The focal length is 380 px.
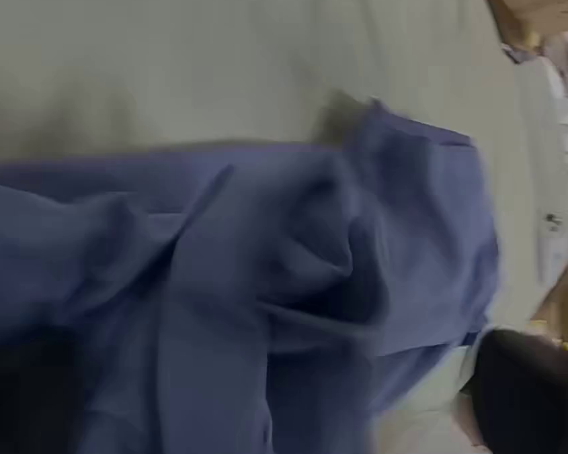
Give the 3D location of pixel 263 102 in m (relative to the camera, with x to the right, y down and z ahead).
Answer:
(-0.010, -0.063, 0.186)

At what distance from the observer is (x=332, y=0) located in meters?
0.232

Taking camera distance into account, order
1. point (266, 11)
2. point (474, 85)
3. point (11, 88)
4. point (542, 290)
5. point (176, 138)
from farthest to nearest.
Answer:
1. point (542, 290)
2. point (474, 85)
3. point (266, 11)
4. point (176, 138)
5. point (11, 88)

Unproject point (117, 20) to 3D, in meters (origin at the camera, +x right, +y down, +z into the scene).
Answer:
(-0.073, -0.086, 0.137)

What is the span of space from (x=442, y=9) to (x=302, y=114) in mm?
307

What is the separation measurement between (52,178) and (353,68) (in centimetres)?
20.2

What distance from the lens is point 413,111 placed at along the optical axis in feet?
0.942

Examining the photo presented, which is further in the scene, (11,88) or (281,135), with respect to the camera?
(281,135)

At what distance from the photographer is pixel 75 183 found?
0.110 m

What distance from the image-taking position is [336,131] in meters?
0.220

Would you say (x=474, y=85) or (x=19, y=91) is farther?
(x=474, y=85)

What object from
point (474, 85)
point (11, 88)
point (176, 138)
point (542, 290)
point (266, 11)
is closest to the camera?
point (11, 88)

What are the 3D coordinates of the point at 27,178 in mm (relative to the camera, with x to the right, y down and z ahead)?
(-83, -12, 105)

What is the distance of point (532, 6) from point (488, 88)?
0.450m

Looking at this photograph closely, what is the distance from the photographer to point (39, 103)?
118 mm

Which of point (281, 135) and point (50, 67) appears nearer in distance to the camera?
point (50, 67)

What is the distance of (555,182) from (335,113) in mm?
544

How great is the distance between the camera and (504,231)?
0.420 metres

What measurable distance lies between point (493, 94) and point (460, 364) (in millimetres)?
356

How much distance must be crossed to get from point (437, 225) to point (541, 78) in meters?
0.550

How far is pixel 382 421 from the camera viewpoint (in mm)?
256

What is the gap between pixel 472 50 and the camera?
1.381ft

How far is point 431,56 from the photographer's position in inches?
12.88
